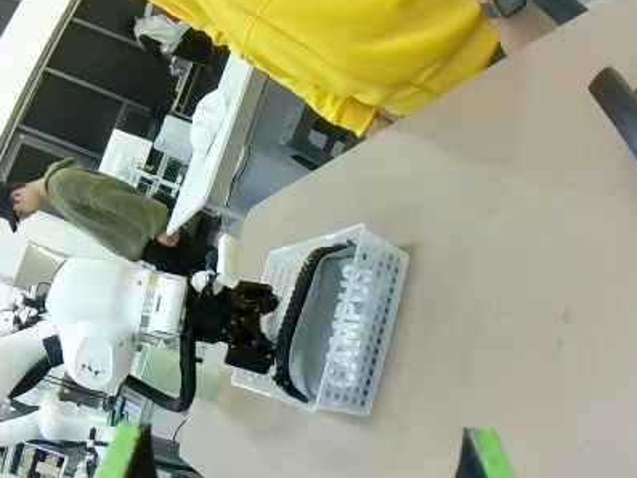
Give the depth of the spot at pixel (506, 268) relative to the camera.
Somewhere near 0.523 m.

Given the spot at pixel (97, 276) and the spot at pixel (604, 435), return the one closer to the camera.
Going with the spot at pixel (604, 435).

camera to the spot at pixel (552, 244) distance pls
0.479 m or so.

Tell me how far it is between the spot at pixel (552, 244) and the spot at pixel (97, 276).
Close to 0.533 m.

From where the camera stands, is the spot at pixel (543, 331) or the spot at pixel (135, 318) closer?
The spot at pixel (543, 331).

